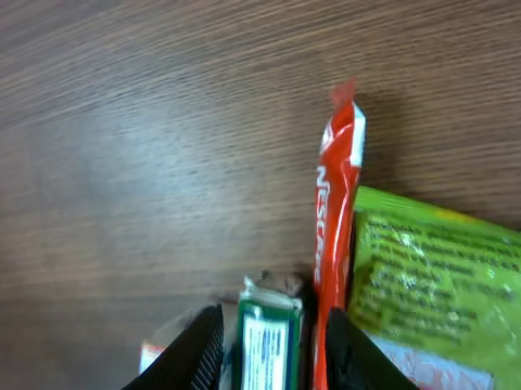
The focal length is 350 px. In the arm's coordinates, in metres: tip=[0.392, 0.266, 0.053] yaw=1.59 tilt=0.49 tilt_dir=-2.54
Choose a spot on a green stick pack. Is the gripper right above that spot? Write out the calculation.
Green stick pack: at (268, 324)
Spot straight below the gripper: (305, 280)
Error right in the picture ~ -0.011 m
Error up in the picture ~ -0.013 m
Picture right, in the arm's axes = (cos(yaw), sin(yaw)) = (cos(1.59), sin(1.59)) = (-0.019, 1.000)
Picture up, in the arm's axes = (-sin(yaw), cos(yaw)) = (-1.000, -0.019)
Move = error right * picture right + error up * picture up = -0.011 * (-0.019, 1.000) + (-0.013) * (-1.000, -0.019) = (0.013, -0.011) m
Goal = tip + move = (0.392, 0.266) + (0.013, -0.011) = (0.405, 0.255) m
Length of the move = sqrt(0.013**2 + (-0.011)**2) = 0.017 m
Lined up (within 0.02 m)? 0.017 < 0.02, so yes
